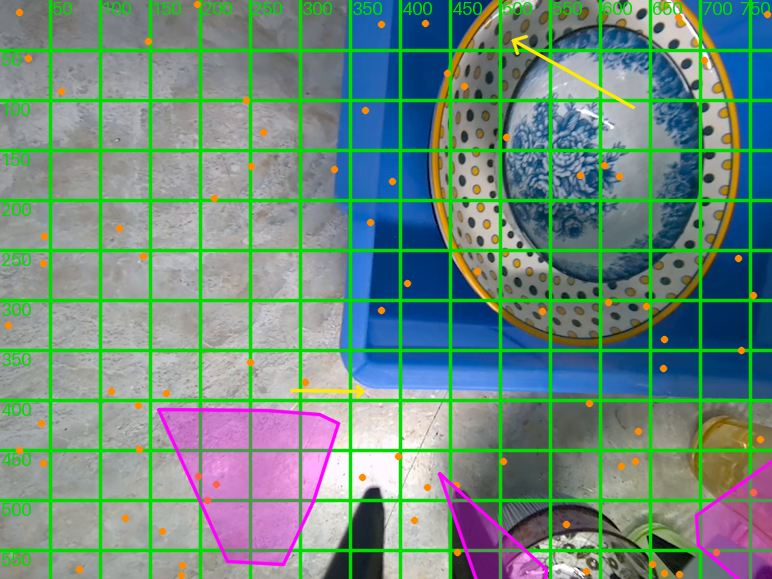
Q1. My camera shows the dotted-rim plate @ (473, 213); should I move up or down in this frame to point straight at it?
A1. up

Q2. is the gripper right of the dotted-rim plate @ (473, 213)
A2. no

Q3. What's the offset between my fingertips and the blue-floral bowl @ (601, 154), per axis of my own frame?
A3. right: 4.6 inches, up: 1.8 inches and forward: 7.3 inches

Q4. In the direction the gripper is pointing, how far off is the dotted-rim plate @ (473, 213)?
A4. 6.7 inches

